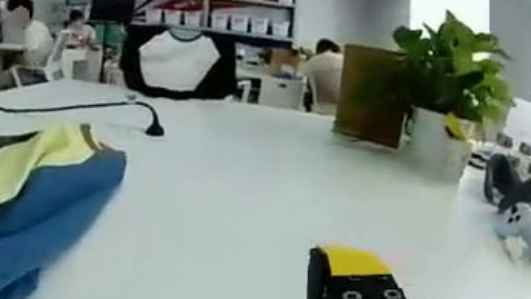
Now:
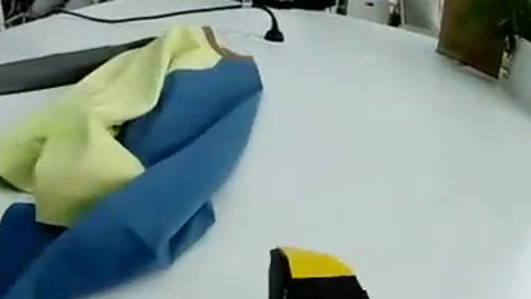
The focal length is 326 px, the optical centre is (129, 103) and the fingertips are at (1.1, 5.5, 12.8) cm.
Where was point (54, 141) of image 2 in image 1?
out of view
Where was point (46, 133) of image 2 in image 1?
out of view
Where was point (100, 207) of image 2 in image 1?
out of view
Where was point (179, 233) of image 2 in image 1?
[7, 288]
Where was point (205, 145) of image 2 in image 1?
[47, 227]
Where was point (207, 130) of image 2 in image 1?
[52, 216]
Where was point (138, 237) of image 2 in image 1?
out of view
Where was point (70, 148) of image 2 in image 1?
out of view
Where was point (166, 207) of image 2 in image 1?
[0, 270]
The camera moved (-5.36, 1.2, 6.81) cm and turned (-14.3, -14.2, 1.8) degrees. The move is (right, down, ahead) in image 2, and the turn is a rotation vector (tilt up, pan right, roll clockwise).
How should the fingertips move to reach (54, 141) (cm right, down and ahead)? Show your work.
Match in image 1: out of view, so can't triangulate
Estimated depth ≈ 20.0 cm
Right of the camera = (x − centre x) × depth ÷ focal length = (54 − 129) × 20.0 ÷ 326 = -4.6 cm
Down from the camera = (y − centre y) × depth ÷ focal length = (141 − 103) × 20.0 ÷ 326 = 2.3 cm
Offset = (right, down, depth) − fingertips = (-4.6, 2.3, 20.0) − (1.1, 5.5, 12.8) = (-5.7, -3.2, 7.2) cm
If I closed now, would that point be between the fingertips? no
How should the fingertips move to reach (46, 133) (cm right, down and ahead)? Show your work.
Match in image 1: out of view, so can't triangulate
Estimated depth ≈ 23.2 cm
Right of the camera = (x − centre x) × depth ÷ focal length = (46 − 129) × 23.2 ÷ 326 = -5.9 cm
Down from the camera = (y − centre y) × depth ÷ focal length = (133 − 103) × 23.2 ÷ 326 = 2.1 cm
Offset = (right, down, depth) − fingertips = (-5.9, 2.1, 23.2) − (1.1, 5.5, 12.8) = (-7.0, -3.4, 10.4) cm
If I closed now, would that point be between the fingertips? no
